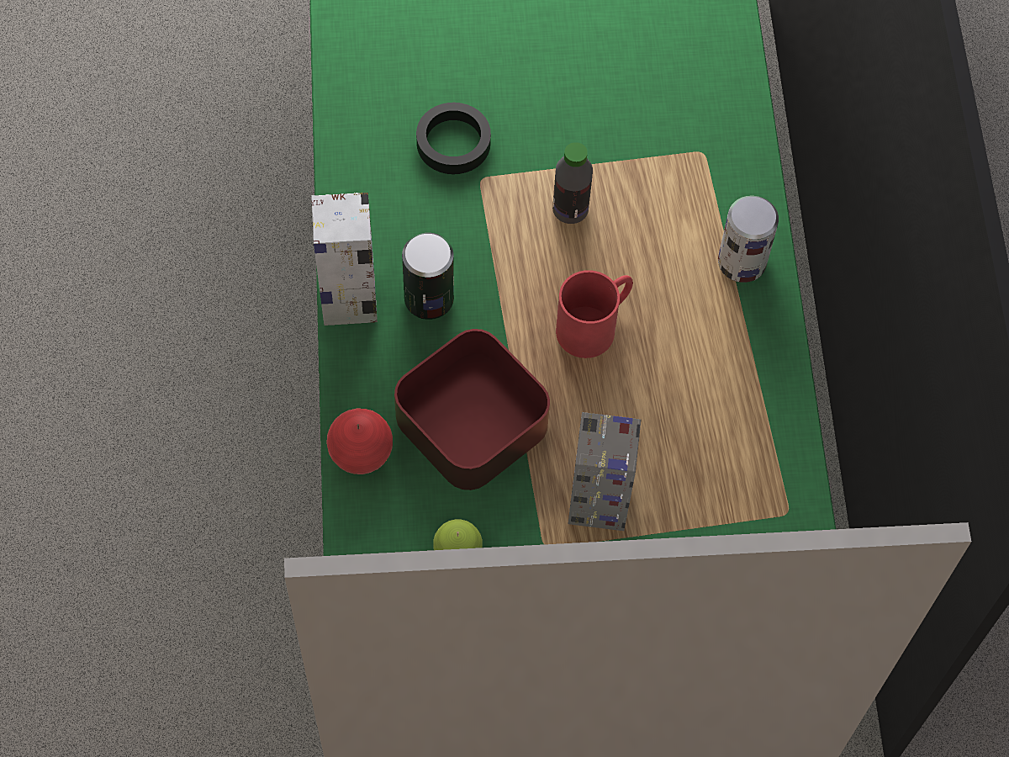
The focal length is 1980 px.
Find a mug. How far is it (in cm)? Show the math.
Location: (589, 312)
Edge pixels: (586, 357), (598, 271)
Span in the image = sqrt((598 - 586)^2 + (357 - 271)^2) = 87 px
Physical span ≈ 11.5 cm
Depth = focal length * physical span / span in the image = 1980 * 11.5 / 87 = 261.7 cm
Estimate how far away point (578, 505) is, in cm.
244.3
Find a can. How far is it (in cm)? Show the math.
Location: (428, 275)
Edge pixels: (403, 276), (453, 276)
Span in the image = 453 - 403 = 50 px
Physical span ≈ 6.5 cm
Depth = focal length * physical span / span in the image = 1980 * 6.5 / 50 = 257.4 cm
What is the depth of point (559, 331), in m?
2.591
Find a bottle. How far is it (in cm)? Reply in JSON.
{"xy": [573, 184], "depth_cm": 261.2}
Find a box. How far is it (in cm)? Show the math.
Location: (604, 471)
Edge pixels: (575, 468), (634, 475)
Span in the image = sqrt((634 - 575)^2 + (475 - 468)^2) = 59 px
Physical span ≈ 7.0 cm
Depth = focal length * physical span / span in the image = 1980 * 7.0 / 59 = 234.9 cm
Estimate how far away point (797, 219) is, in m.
3.693
